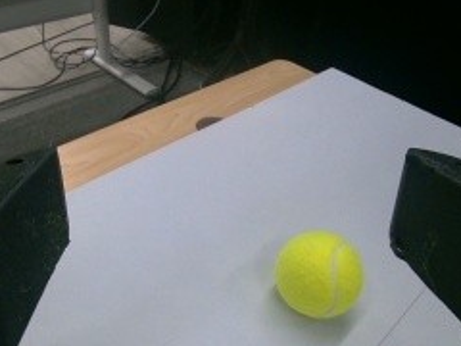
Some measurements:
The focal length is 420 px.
Query: Is the tennis ball's width under 3.1 cm? Answer yes or no.
Result: no
